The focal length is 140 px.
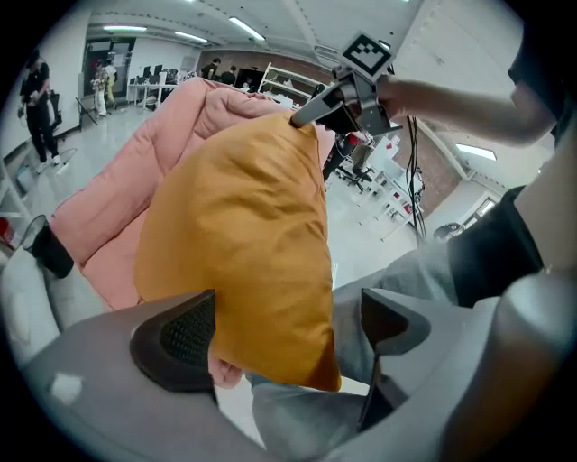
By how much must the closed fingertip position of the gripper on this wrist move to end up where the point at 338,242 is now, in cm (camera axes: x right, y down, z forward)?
(59.2, 14.1, 153.9)

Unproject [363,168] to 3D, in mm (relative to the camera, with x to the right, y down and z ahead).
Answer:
(1711, -1377, 2827)

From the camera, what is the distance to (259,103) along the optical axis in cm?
36.5

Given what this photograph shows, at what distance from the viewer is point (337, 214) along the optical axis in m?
2.045

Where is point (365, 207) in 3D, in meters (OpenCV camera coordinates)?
(1.535, -0.389, 2.577)

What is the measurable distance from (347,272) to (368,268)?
375 millimetres

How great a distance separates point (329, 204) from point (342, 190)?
0.797m

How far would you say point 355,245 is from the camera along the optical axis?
1718 millimetres

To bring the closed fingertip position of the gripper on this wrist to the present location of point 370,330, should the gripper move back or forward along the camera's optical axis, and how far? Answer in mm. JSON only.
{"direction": "back", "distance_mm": 28}

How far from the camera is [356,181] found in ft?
10.489

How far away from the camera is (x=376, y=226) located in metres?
2.249

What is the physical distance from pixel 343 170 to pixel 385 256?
2.412 meters

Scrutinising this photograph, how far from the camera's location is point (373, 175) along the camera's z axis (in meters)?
2.850

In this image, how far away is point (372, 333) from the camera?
0.079 m

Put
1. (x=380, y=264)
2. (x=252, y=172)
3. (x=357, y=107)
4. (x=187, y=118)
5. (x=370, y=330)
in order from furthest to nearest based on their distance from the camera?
(x=380, y=264) > (x=187, y=118) > (x=357, y=107) > (x=252, y=172) > (x=370, y=330)

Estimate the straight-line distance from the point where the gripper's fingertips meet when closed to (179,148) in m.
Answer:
0.600

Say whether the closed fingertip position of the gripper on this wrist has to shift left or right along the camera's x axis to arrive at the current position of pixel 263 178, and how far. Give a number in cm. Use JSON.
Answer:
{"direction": "left", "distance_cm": 3.5}

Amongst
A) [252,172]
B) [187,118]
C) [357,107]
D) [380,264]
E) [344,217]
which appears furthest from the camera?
[344,217]

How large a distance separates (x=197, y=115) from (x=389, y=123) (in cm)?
60.3

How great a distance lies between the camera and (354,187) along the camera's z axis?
3.142 m

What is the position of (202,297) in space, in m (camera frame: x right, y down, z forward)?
(-0.064, 0.051, 0.082)

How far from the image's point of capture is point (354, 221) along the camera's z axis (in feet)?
6.867

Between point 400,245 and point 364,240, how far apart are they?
1.058 m

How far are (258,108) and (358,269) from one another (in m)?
1.688

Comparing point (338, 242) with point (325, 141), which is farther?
point (338, 242)

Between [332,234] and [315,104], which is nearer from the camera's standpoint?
[315,104]

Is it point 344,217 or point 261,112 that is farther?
point 344,217
